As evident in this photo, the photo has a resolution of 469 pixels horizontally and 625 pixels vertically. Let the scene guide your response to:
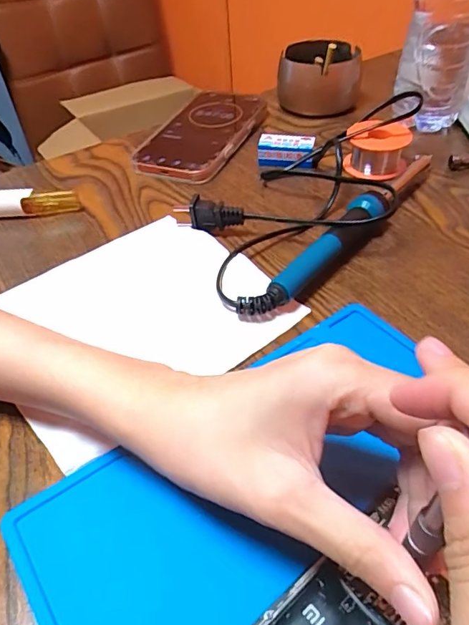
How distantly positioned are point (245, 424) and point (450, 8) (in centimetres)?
41.8

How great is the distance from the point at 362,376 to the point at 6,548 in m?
0.175

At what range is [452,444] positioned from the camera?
0.343 feet

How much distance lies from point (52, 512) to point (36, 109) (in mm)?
1172

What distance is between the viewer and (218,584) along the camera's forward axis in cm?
18.7

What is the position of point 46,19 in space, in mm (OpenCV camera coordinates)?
(-407, -630, 1077)

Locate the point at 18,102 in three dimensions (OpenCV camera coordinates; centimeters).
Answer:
(-50.7, -49.0, 116.0)

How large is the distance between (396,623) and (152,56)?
1.318 meters

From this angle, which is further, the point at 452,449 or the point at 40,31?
the point at 40,31

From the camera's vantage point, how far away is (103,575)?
0.197 meters

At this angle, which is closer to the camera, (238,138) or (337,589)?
(337,589)

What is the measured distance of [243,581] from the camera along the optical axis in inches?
7.34

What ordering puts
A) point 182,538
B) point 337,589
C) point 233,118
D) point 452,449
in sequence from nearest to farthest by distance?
point 452,449, point 337,589, point 182,538, point 233,118

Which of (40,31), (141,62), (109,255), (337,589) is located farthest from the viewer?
(141,62)

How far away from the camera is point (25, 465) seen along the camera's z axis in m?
0.234

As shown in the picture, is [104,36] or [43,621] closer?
[43,621]

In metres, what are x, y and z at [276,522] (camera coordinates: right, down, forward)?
(0.014, 0.069, 0.152)

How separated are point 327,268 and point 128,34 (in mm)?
1101

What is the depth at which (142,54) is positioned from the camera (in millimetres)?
1220

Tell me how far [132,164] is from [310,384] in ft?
1.156

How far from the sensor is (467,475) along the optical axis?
10.1 centimetres

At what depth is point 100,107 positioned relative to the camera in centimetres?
105.2

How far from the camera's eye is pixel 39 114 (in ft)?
3.867
